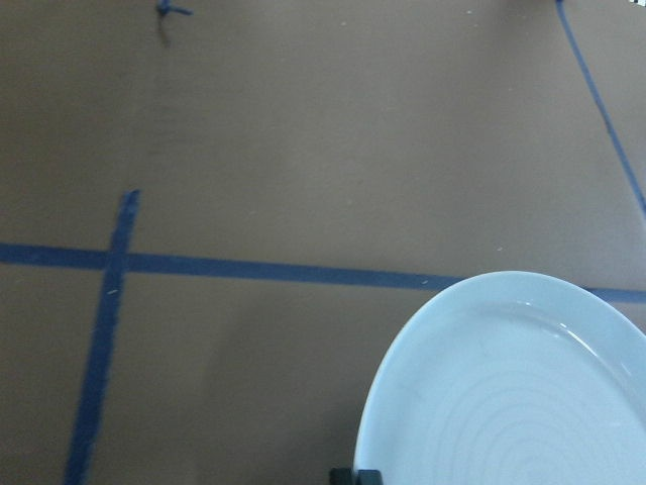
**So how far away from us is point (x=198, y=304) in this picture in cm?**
23.2cm.

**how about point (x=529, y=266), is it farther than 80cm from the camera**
Nope.

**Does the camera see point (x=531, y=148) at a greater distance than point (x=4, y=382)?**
Yep.

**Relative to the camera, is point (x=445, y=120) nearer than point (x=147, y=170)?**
Nope.

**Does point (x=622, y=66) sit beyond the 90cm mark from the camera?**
Nope.

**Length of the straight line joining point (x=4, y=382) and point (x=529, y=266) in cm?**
30.3cm.

